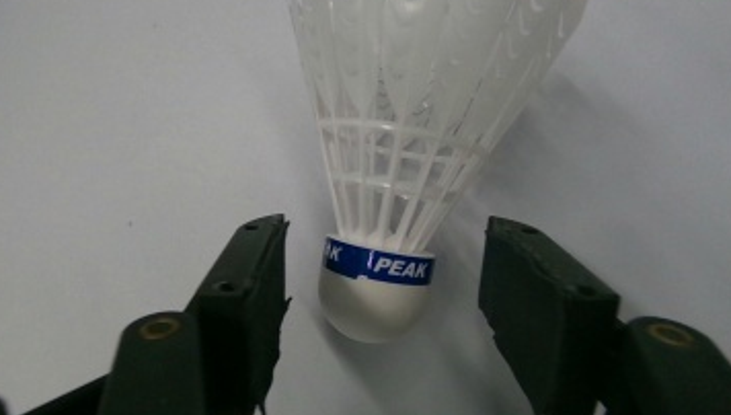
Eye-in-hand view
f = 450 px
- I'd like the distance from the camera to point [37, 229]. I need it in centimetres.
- 13.9 cm or so.
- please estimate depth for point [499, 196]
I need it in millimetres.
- I'd say 117 mm.
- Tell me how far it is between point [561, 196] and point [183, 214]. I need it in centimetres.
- It's about 10.5 cm.
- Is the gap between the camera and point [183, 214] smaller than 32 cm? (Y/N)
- Y.
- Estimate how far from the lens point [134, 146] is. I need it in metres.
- I'd estimate 0.142 m.
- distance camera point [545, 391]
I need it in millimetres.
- It's 67 mm away.
